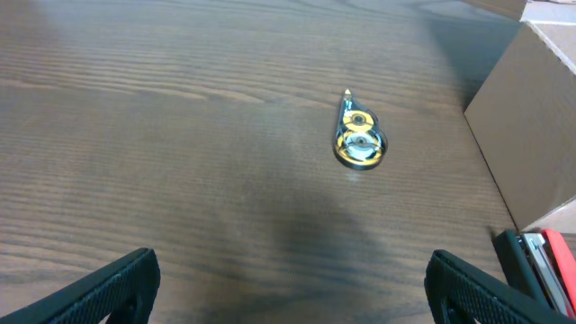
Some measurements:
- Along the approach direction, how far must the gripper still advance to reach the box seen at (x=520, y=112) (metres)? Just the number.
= 0.148
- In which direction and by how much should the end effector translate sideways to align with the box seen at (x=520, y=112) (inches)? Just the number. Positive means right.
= 7.0
